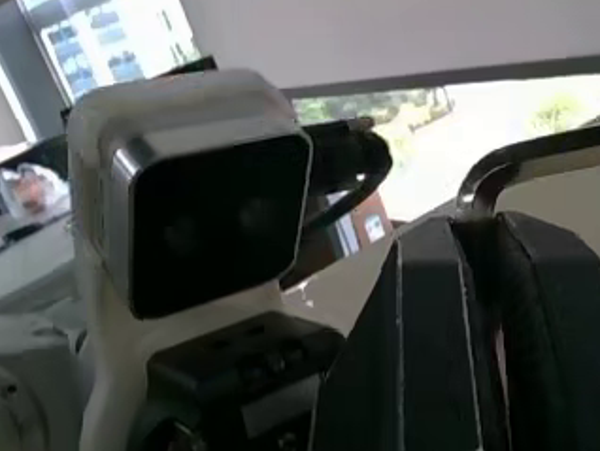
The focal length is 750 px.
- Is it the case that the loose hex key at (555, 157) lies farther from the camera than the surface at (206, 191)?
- no
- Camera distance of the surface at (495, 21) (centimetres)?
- 102.0 cm
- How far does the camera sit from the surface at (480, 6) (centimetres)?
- 102.3 cm
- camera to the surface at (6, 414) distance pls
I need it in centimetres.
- 21.9 cm
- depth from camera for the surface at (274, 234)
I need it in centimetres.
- 17.4 cm
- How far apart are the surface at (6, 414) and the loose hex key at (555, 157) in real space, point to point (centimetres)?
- 18.0 cm
